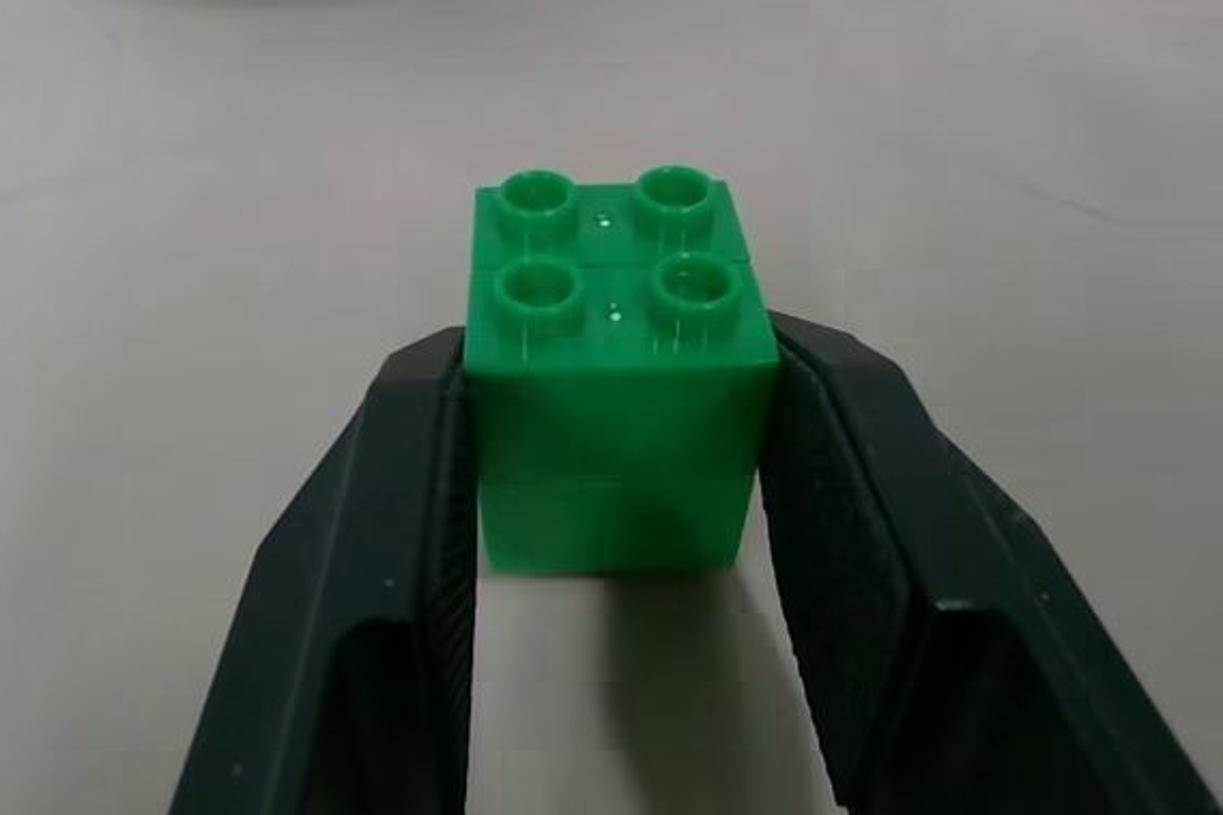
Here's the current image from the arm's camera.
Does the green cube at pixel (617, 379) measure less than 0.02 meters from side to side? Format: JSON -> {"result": false}
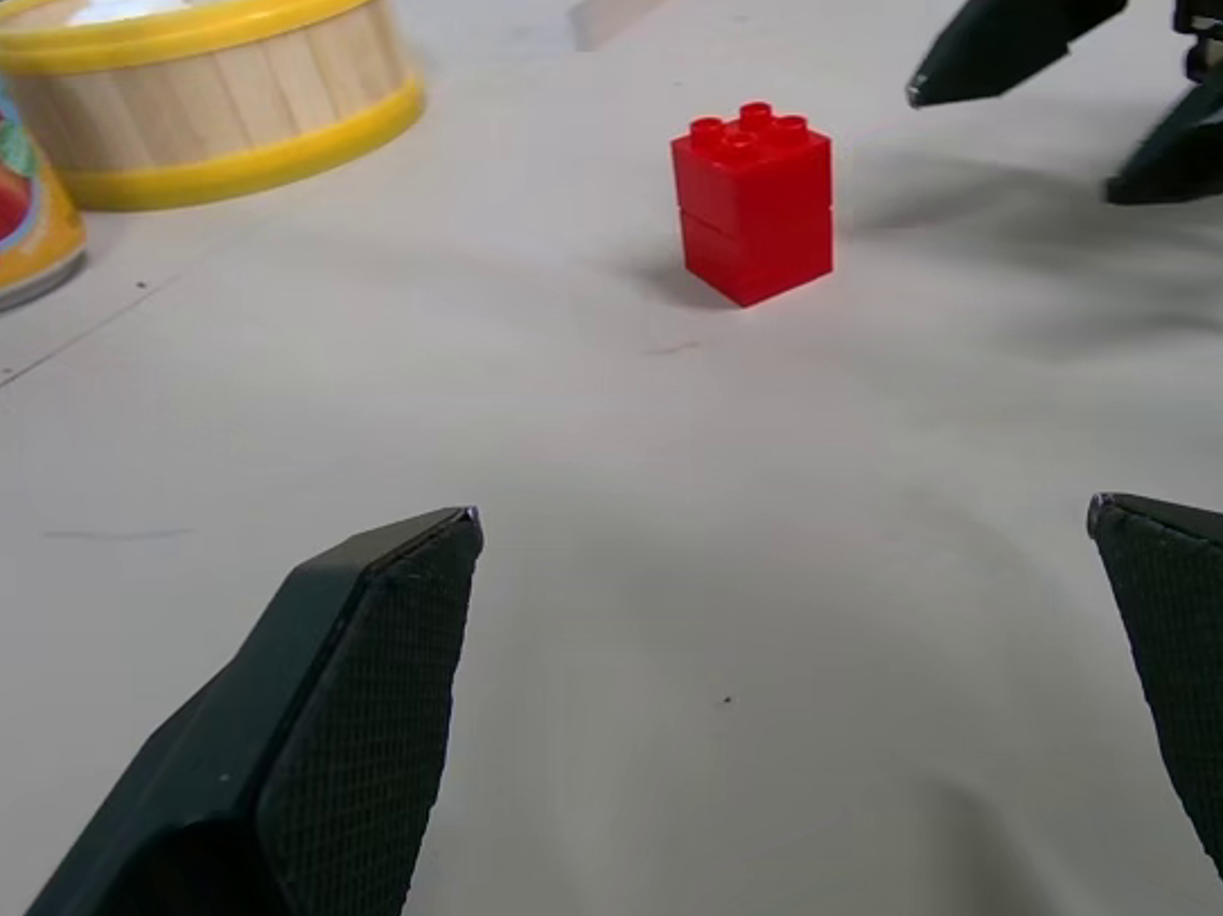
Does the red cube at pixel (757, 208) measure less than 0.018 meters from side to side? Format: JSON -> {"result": false}
